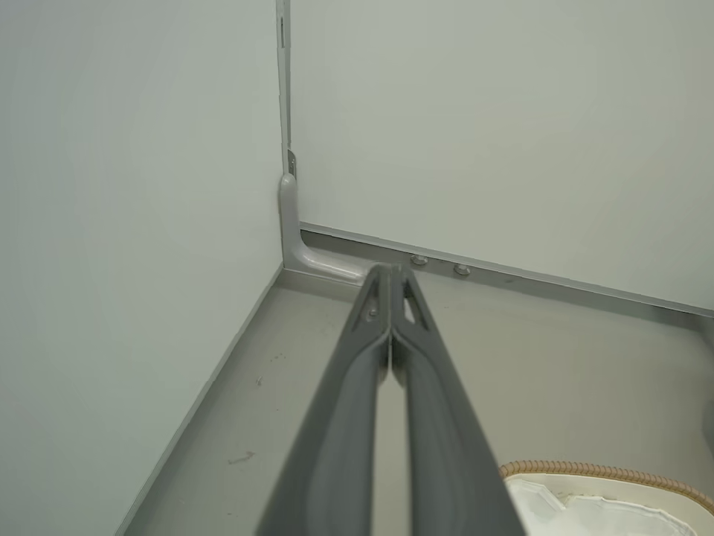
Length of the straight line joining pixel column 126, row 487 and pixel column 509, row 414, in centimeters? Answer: 51.7
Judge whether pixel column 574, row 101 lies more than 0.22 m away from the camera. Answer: yes
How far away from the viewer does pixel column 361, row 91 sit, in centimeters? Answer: 57.2
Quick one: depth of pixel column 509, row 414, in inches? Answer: 22.4
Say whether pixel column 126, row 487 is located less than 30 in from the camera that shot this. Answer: yes
